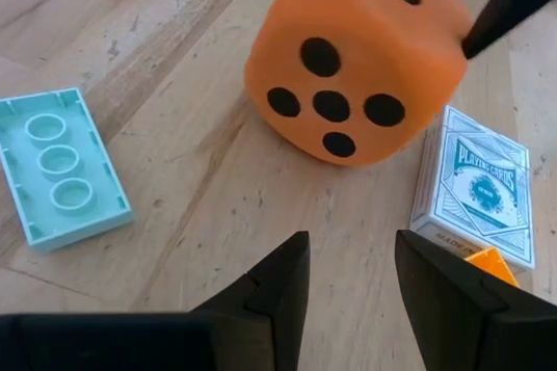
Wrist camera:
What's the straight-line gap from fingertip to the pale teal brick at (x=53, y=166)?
~116 mm
